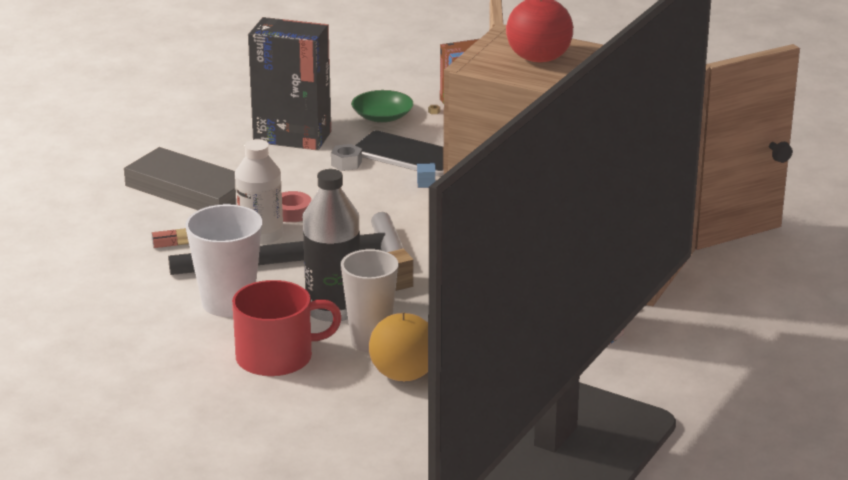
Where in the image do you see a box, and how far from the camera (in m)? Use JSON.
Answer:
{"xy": [290, 82], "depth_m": 2.698}

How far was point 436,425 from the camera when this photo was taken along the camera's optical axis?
179.5 cm

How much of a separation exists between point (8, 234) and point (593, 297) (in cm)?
86.4

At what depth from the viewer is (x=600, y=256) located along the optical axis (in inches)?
80.59

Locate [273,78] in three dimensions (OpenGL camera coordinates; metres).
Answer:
(-0.208, 0.223, -2.702)

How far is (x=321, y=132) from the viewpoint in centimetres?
274.2

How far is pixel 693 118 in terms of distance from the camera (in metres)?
2.19

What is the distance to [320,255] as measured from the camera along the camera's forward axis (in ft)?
7.57

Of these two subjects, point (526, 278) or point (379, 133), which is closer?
point (526, 278)

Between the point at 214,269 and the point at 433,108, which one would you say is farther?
the point at 433,108

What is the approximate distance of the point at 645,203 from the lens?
6.969 ft

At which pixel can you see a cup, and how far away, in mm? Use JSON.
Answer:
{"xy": [368, 292], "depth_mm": 2243}

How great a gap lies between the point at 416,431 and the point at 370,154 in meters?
0.65

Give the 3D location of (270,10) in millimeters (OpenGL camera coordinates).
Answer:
(-249, 373, -3171)

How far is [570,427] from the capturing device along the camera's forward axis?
6.981 ft

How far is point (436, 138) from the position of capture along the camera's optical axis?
277.4 cm

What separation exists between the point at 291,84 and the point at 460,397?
3.184 feet

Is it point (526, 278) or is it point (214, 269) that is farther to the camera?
point (214, 269)

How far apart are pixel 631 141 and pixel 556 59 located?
1.223 ft
